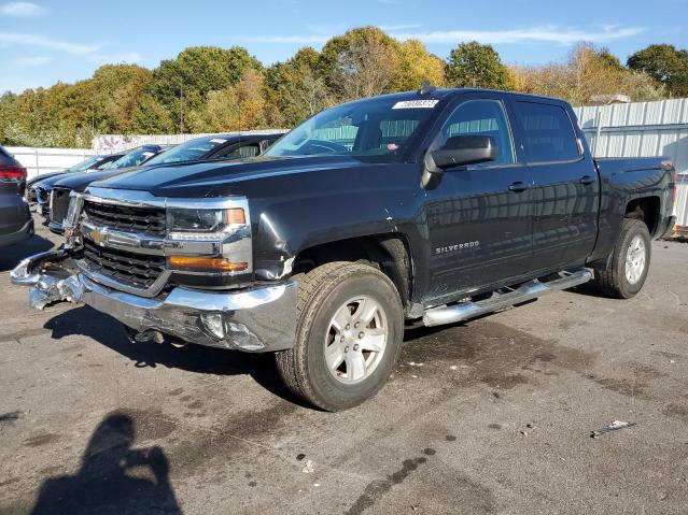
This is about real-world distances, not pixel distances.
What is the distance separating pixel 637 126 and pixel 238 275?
1154 centimetres

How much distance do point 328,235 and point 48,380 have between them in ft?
7.49

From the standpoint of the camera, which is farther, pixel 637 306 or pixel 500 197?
pixel 637 306

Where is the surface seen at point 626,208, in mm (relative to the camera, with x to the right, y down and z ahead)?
(2775, -487, 5691)

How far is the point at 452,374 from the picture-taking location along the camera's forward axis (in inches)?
159

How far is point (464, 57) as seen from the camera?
4731 centimetres

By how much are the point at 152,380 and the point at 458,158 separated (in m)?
2.51

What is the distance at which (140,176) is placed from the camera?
3437 mm

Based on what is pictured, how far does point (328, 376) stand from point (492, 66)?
4616cm

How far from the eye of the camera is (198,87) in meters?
62.1

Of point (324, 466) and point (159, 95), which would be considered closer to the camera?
point (324, 466)

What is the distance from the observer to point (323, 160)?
11.9 feet

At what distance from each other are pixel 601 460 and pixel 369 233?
169 centimetres

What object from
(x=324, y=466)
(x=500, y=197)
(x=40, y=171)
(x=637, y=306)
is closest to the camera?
(x=324, y=466)

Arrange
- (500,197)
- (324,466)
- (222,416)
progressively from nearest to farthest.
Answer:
(324,466), (222,416), (500,197)

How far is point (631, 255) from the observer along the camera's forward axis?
6.09 metres

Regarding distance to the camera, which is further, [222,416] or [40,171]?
[40,171]

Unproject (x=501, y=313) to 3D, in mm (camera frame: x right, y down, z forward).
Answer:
(1532, 546, 5634)

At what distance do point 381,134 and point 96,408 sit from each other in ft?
8.43

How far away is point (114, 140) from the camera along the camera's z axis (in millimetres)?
33181

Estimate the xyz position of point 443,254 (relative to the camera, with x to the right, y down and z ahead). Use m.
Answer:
(0.65, -0.02, 3.77)

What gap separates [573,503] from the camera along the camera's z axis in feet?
8.40

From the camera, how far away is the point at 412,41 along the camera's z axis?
171 feet
